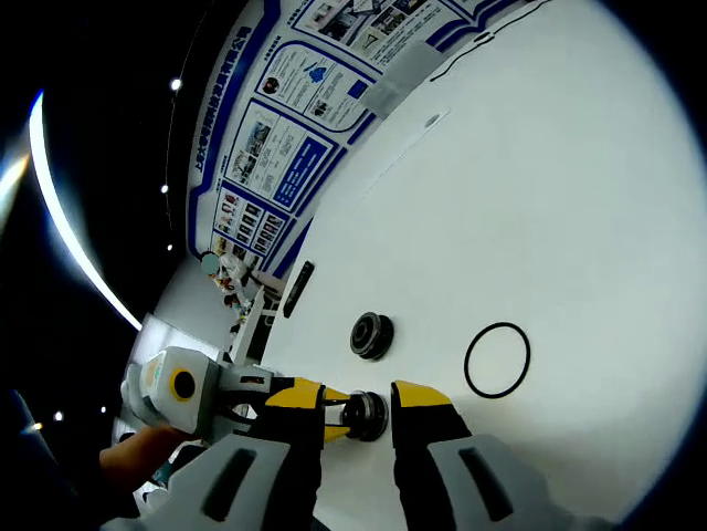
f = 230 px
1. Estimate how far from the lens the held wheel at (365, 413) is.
Approx. 15.1 cm
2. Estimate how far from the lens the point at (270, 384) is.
Approx. 17.5 cm
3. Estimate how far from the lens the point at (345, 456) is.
Approx. 16.4 cm
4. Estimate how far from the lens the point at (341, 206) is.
Approx. 64.7 cm
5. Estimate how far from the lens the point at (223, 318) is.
Approx. 359.0 cm
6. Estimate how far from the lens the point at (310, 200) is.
Approx. 258.2 cm
